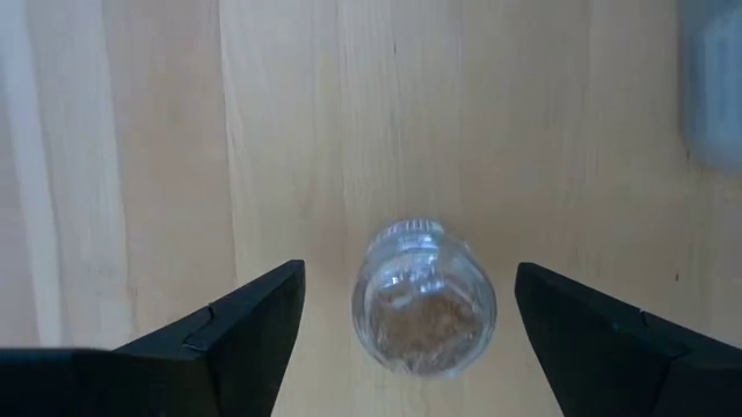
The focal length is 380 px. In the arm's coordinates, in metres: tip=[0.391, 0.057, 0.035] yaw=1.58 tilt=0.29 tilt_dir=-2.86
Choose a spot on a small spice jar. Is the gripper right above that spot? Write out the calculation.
Small spice jar: at (423, 294)
Where the gripper would land: (409, 277)
Offset right in the image ≈ 0.004 m
Offset up in the image ≈ 0.000 m
Image right, in the arm's axes = (cos(yaw), sin(yaw)) = (cos(1.58), sin(1.58)) = (-0.009, 1.000)
Image up, in the arm's axes = (-sin(yaw), cos(yaw)) = (-1.000, -0.009)
Move = offset right * image right + offset up * image up = 0.004 * (-0.009, 1.000) + 0.000 * (-1.000, -0.009) = (0.000, 0.004) m
Target = tip + move = (0.391, 0.057) + (0.000, 0.004) = (0.391, 0.061) m
Length of the move = sqrt(0.000^2 + 0.004^2) = 0.004 m
Lined up (within 0.02 m)? 0.004 < 0.02, so yes
